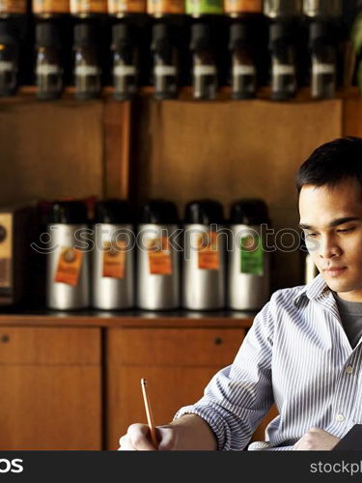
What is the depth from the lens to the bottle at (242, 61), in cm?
352.9
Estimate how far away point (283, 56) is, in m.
3.514
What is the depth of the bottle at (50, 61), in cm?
356.1
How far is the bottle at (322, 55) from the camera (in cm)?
351.0
